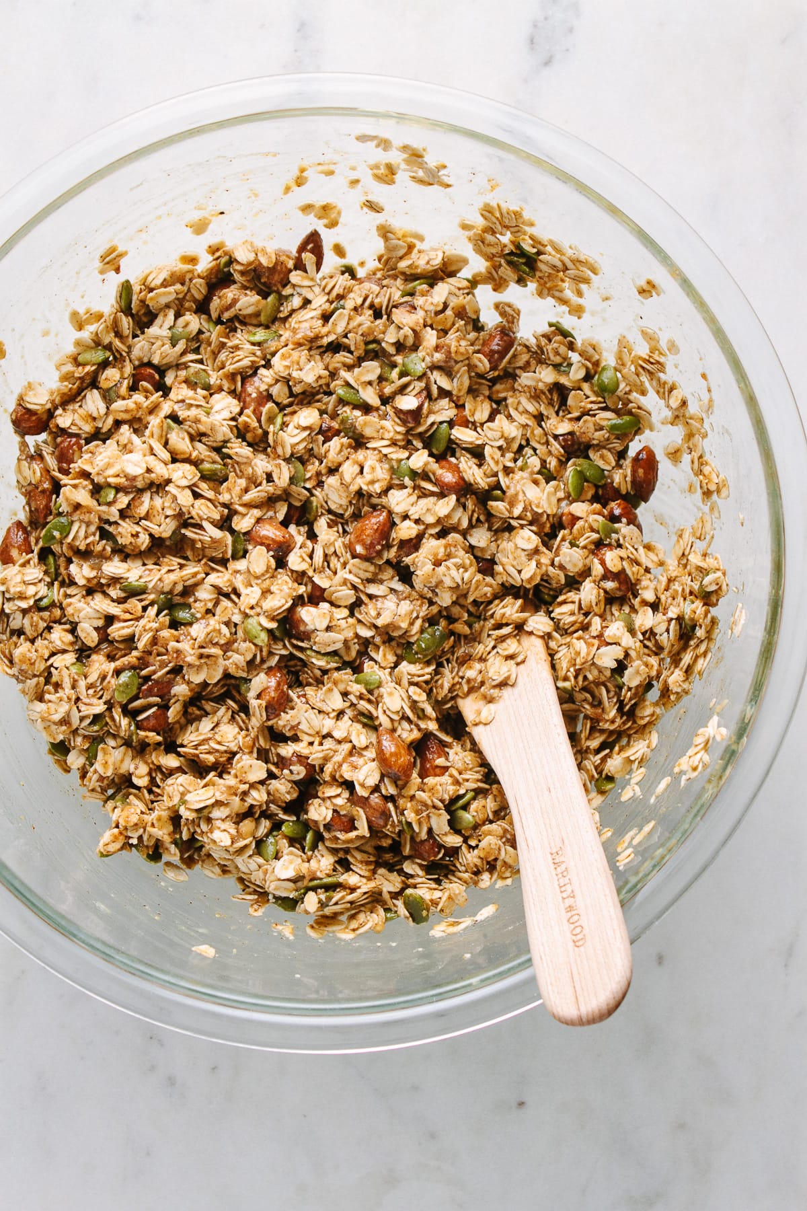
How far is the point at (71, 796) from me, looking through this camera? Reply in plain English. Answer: Measured from the camera, the point at (71, 796) is 54.9 centimetres away.
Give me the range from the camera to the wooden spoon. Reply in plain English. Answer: The distance between the lens and the wooden spoon is 48.3 centimetres.
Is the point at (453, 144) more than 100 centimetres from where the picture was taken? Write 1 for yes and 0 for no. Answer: 0
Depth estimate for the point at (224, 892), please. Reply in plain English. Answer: The depth of the point at (224, 892) is 55.2 centimetres.
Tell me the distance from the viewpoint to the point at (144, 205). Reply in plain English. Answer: The point at (144, 205) sits 53.9 centimetres from the camera.
